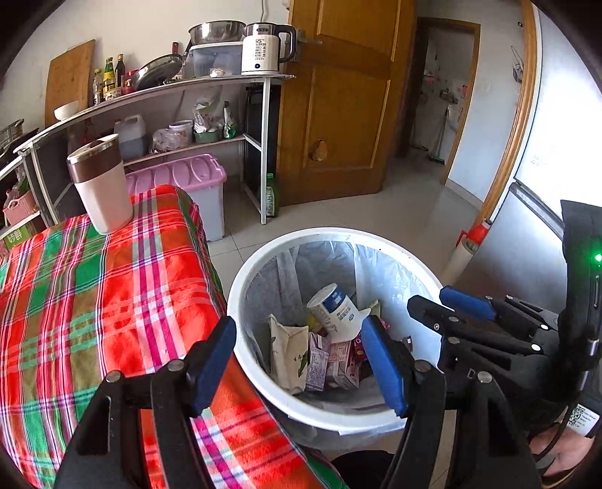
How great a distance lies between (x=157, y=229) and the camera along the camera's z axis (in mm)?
274

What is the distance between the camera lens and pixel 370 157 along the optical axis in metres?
1.29

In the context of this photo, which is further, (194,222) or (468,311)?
(194,222)

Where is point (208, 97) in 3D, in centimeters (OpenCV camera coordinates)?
(-38.6, -69.7, 76.6)

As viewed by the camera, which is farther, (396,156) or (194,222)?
(396,156)

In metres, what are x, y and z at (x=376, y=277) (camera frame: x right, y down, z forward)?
(0.110, 0.025, 0.309)

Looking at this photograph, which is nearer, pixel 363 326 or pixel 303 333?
pixel 363 326

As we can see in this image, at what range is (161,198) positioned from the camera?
0.33 metres

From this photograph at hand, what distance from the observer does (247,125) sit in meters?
1.04

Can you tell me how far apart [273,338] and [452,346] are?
0.18 m

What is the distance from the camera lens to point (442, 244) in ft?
3.94

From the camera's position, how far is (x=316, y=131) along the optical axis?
104.6 centimetres

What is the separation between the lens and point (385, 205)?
1.43 m

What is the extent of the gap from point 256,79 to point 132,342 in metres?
0.94

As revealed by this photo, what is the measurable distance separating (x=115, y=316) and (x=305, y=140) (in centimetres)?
112.2

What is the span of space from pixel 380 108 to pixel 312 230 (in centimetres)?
122.6

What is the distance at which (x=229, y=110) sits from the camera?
0.92m

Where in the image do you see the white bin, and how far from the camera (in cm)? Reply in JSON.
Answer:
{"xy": [263, 380], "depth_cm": 15.4}
